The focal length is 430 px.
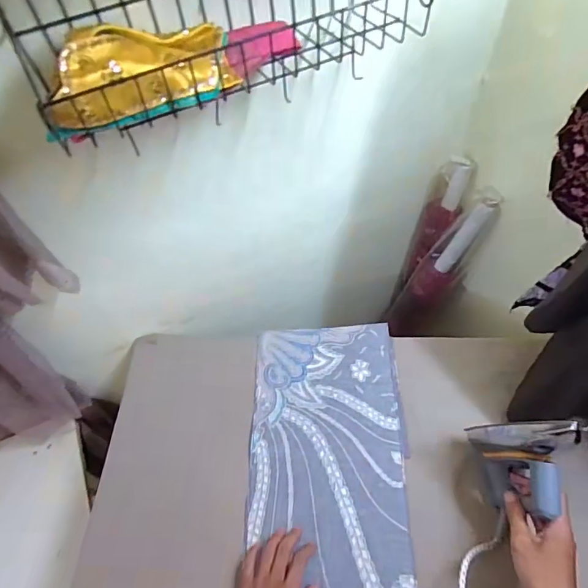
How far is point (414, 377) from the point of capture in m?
0.82

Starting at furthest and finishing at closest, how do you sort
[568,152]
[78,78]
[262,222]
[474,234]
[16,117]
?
[474,234] > [262,222] > [568,152] > [16,117] > [78,78]

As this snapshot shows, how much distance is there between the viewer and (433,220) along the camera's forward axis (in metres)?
0.90

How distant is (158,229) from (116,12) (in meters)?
0.31

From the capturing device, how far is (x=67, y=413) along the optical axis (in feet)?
2.63

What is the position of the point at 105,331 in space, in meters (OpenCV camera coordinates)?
(-0.326, 0.065, 0.745)

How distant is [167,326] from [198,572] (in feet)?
1.31

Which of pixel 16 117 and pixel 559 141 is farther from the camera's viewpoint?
pixel 559 141

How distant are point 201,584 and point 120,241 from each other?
539 mm

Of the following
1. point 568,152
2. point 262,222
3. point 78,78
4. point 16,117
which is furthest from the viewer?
point 262,222

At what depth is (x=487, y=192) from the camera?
30.70 inches

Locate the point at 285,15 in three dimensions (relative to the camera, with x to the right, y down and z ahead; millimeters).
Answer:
(-10, -324, 501)

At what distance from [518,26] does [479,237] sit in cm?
35.1

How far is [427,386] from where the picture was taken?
81.0 cm

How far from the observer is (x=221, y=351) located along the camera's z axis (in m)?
0.77

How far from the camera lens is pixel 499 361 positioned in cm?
74.2

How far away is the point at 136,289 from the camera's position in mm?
735

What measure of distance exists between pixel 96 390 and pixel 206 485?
0.907 ft

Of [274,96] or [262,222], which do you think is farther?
[262,222]

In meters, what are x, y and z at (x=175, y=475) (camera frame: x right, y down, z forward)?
(-0.184, 0.282, 0.670)

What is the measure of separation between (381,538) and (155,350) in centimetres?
44.7

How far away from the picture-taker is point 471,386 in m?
0.77

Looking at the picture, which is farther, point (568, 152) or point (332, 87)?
point (332, 87)
